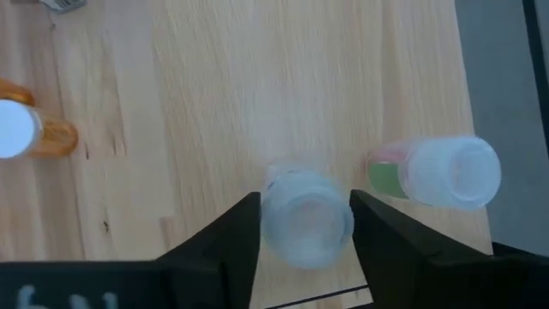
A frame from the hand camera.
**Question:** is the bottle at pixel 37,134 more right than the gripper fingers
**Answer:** no

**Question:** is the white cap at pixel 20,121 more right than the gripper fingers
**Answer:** no

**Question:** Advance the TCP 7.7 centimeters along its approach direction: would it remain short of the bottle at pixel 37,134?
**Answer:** yes

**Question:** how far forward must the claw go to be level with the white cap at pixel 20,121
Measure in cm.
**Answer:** ~11.4 centimeters

